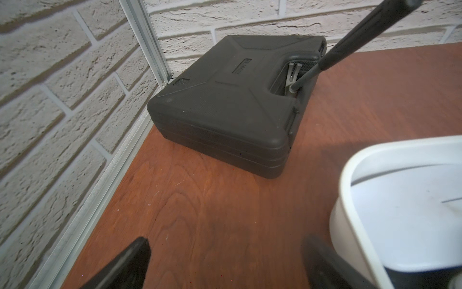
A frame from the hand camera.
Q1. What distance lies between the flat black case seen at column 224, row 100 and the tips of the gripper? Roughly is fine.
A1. ~0.14 m

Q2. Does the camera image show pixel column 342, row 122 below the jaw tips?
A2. no

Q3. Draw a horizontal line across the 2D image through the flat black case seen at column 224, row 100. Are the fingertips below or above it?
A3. below

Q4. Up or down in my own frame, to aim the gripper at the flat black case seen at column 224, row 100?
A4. up

